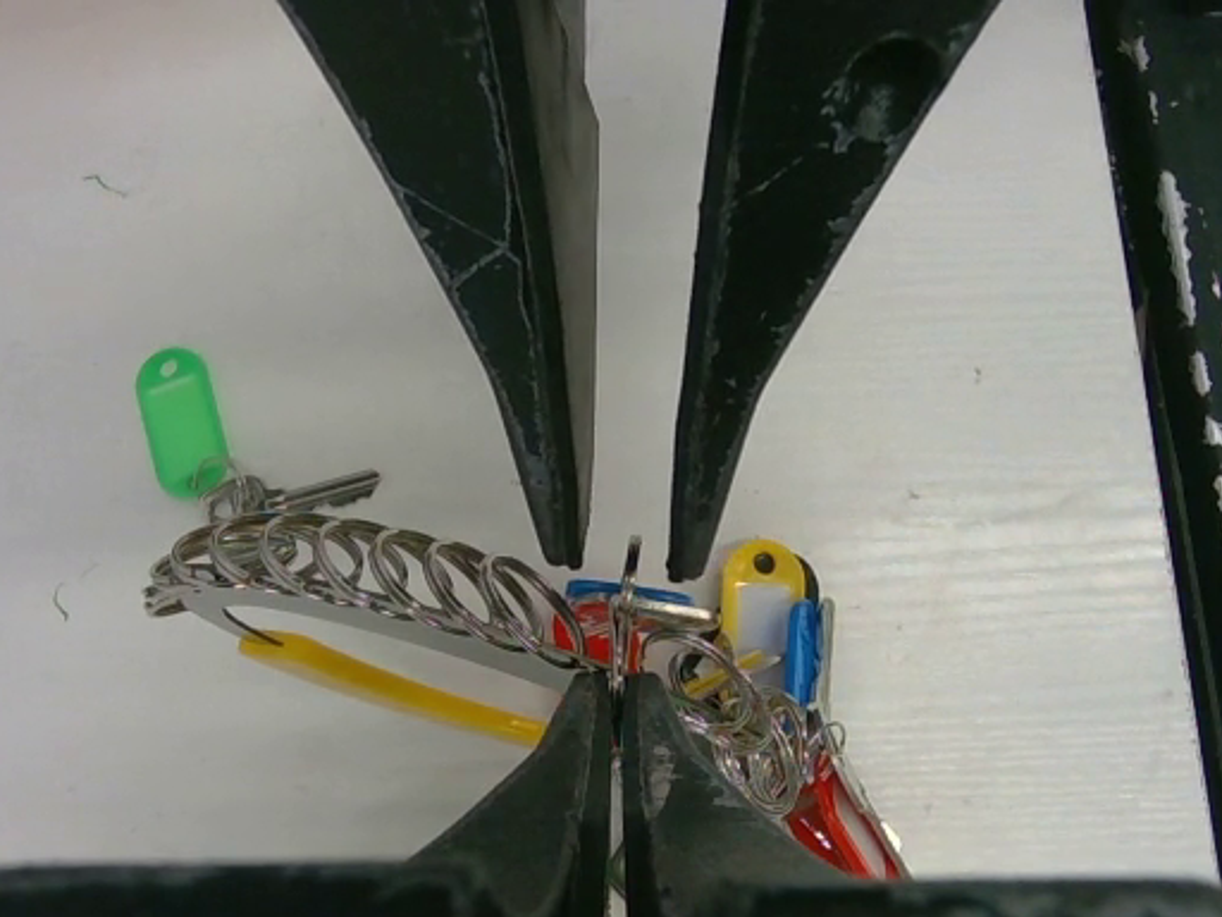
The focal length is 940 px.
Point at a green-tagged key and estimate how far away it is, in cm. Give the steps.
Location: (175, 392)
Edge pixels: (147, 431), (219, 413)
Size in pixels = sqrt((219 - 147)**2 + (431 - 413)**2) = 74 px
Physical size ~ 2.2 cm
Distance = focal length * physical size / size in pixels = 940 * 2.2 / 74 = 27.9 cm
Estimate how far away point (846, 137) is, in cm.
7.8
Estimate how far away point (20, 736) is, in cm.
25.6
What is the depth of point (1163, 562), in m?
0.24
